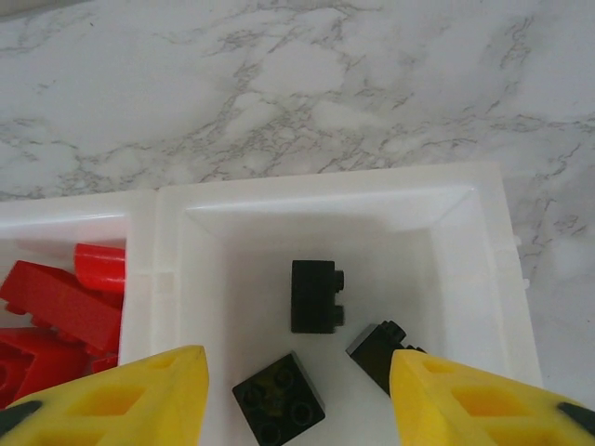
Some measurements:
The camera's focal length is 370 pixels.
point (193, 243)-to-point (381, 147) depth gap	0.079 m
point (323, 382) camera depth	0.183 m
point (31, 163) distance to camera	0.233 m
